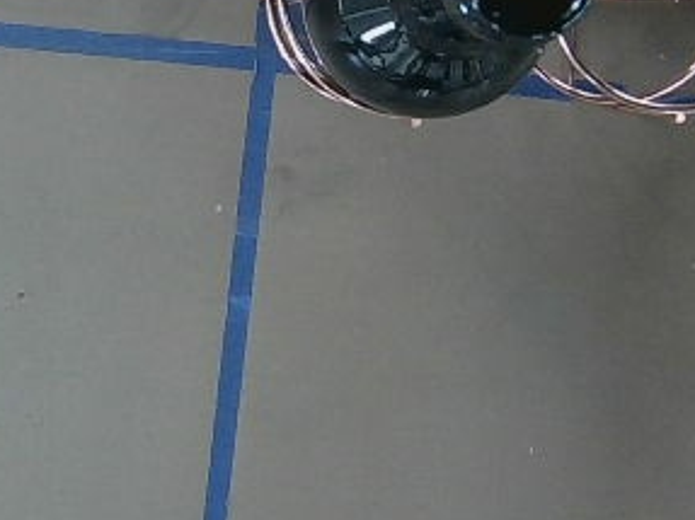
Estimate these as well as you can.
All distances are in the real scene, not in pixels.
What's the spatial distance between point column 139, row 376 and point column 320, row 426? about 3.2in
How far away from the viewer does point column 23, row 6 sit? about 17.5in
How far back from the lens is point column 320, row 426? about 19.4in
Would you say point column 386, row 436 sits under 7.9in away from the camera? Return a boolean. false
camera to point column 139, row 376 distance pls about 18.9in
